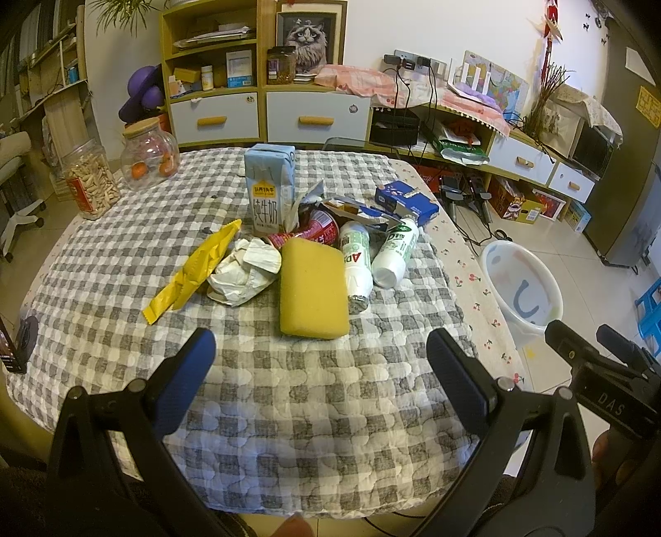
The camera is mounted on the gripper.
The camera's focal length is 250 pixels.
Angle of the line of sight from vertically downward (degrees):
43
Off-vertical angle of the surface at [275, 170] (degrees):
6
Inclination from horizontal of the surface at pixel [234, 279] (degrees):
59
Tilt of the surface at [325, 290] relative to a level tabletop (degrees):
33
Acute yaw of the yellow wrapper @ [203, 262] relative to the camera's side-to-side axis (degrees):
54
